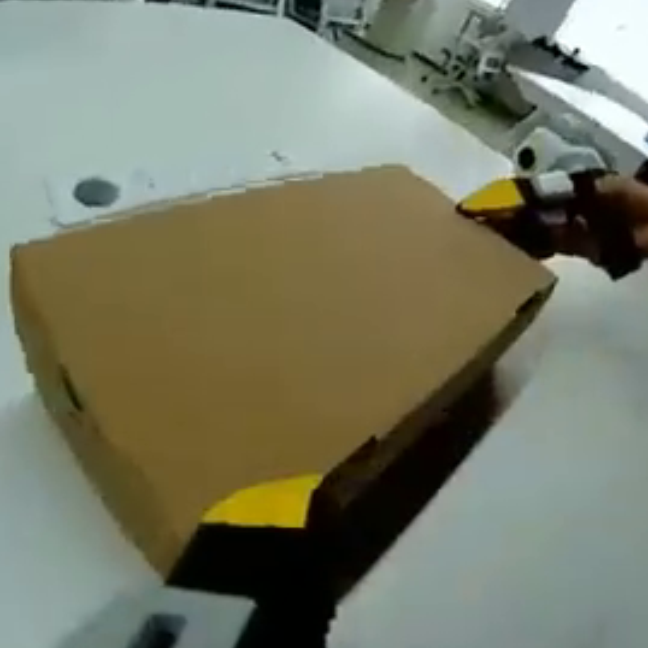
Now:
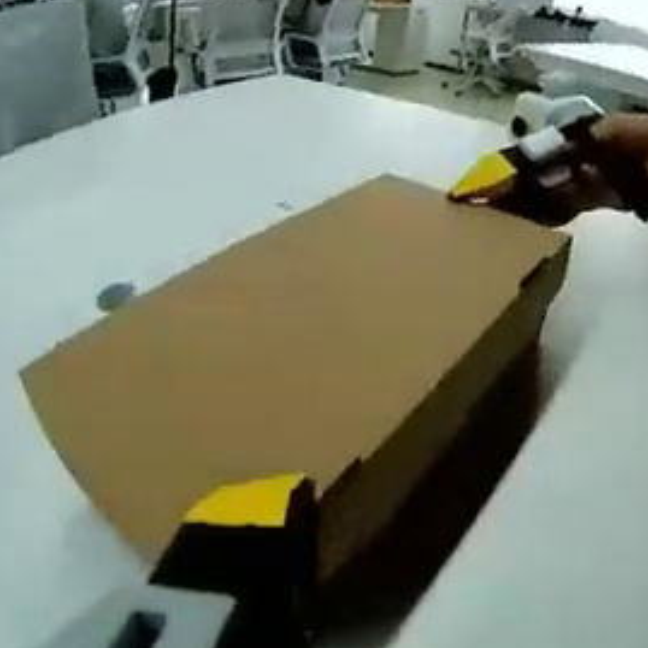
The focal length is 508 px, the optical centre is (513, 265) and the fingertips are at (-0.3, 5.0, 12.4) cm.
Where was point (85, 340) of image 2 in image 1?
[82, 239]
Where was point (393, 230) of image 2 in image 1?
[402, 224]
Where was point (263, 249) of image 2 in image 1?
[275, 203]
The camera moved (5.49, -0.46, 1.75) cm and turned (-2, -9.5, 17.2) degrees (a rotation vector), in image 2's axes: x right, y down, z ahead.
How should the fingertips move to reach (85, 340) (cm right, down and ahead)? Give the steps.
In image 1: (82, 239)
Lens distortion: too large to triangulate
Depth by eye: about 17.1 cm
Right of the camera: about -19.9 cm
Down from the camera: about 3.5 cm
Offset = (right, down, depth) - fingertips = (-19.9, 3.5, 17.1) - (-0.3, 5.0, 12.4) = (-19.6, -1.5, 4.7) cm
Between the fingers? no
